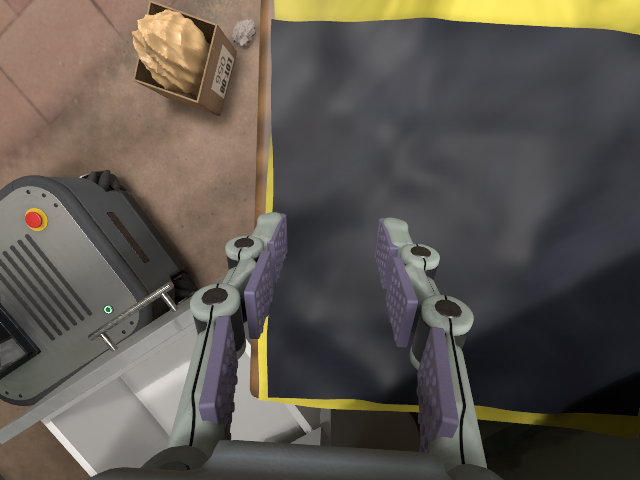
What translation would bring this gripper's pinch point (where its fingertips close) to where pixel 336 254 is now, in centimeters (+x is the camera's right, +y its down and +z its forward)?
(0.9, 0.6, 12.0)

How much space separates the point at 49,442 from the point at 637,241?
1555mm

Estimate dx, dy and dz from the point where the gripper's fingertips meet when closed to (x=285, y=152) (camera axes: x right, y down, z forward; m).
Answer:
(-0.033, -0.077, 0.106)

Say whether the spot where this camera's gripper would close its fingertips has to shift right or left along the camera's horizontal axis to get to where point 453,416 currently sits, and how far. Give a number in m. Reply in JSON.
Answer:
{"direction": "right", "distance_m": 0.024}

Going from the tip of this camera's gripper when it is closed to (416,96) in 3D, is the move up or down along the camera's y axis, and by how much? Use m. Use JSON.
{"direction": "up", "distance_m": 0.115}

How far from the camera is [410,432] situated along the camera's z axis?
81.5 centimetres

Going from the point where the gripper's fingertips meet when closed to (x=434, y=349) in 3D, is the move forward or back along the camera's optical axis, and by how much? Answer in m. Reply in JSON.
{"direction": "back", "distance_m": 0.058}

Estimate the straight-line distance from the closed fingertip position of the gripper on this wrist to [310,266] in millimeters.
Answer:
125

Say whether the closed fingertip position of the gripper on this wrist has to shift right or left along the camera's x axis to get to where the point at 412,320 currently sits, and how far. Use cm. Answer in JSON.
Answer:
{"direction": "right", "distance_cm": 2.6}

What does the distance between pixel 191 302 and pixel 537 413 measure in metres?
0.334

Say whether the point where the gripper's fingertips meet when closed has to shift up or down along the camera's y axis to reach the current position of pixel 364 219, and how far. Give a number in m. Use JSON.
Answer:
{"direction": "up", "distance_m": 0.023}

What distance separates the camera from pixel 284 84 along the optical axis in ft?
0.772

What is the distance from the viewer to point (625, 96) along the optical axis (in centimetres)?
22.9

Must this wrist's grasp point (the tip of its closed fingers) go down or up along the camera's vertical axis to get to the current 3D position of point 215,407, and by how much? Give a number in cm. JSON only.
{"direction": "down", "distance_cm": 3.0}

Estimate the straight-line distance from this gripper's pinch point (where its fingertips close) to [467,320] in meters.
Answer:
0.065

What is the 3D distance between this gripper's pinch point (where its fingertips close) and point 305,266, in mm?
125

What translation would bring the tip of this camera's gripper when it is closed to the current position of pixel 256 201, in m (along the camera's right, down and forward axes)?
(-0.059, -0.039, 0.122)

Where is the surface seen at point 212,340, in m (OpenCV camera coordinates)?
(-0.029, 0.027, 0.082)

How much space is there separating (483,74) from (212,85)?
0.655 meters

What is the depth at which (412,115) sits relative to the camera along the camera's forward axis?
0.770 ft
